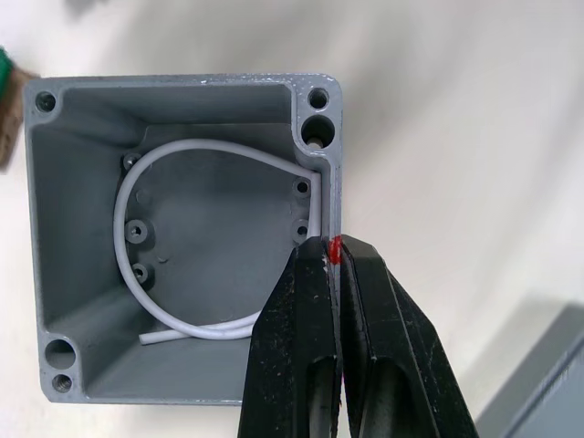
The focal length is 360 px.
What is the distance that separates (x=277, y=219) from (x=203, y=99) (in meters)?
0.05

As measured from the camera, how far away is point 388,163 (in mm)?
130

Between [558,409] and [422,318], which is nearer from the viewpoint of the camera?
[422,318]

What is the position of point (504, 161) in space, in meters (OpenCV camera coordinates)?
(0.077, -0.020, 0.129)

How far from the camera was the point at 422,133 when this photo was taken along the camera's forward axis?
0.13 m

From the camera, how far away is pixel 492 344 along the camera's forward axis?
0.13 metres

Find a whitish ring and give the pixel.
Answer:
(174,265)

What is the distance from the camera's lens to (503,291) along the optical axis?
127 mm

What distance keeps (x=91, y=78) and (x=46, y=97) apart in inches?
0.52

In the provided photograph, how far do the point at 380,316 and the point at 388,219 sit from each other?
0.07 metres

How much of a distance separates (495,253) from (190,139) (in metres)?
0.12

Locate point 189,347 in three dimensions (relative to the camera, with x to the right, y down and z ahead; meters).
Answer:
(-0.035, 0.045, 0.123)

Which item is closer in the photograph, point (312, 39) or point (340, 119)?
point (340, 119)

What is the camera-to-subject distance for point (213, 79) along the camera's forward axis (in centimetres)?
8.8

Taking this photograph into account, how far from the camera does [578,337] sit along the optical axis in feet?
0.40

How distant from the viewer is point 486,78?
13.0 cm

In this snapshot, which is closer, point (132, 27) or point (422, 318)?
point (422, 318)

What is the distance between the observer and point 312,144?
0.10 meters
